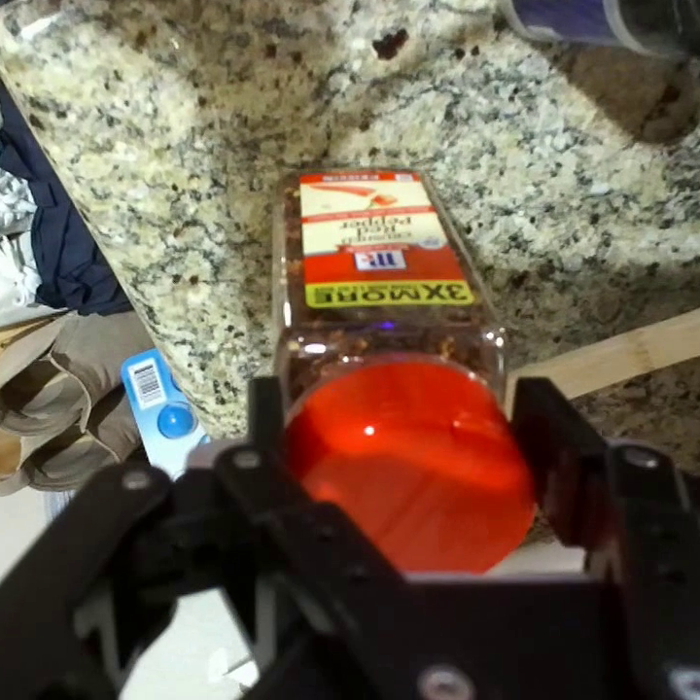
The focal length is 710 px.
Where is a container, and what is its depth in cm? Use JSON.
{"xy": [388, 353], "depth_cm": 17.4}
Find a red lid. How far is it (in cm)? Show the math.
Location: (401, 443)
Edge pixels: (327, 381), (519, 541)
Apparent size = sqrt((519 - 327)^2 + (541 - 381)^2) = 250 px
Real size: about 5.5 cm
Depth = focal length * real size / apparent size = 710 * 5.5 / 250 = 15.6 cm
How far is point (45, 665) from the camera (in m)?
0.080
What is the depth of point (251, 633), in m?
0.114
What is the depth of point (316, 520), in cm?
10.0
